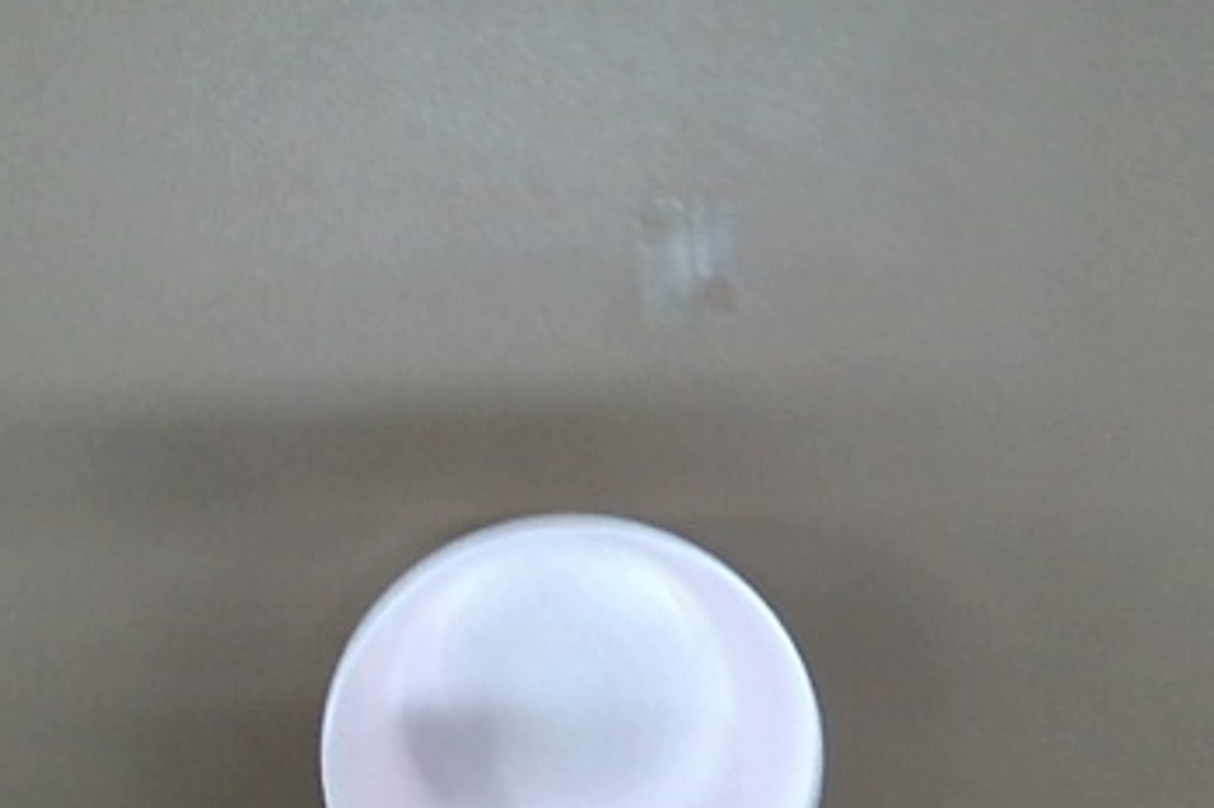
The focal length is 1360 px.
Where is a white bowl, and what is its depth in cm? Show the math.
Location: (568, 715)
Edge pixels: (323, 755), (820, 755)
Apparent size = 820 - 323 = 497 px
Actual size ≈ 12.2 cm
Depth = focal length * actual size / apparent size = 1360 * 12.2 / 497 = 33.4 cm
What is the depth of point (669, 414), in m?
0.349
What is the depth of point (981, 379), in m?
0.348
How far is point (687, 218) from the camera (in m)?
0.337
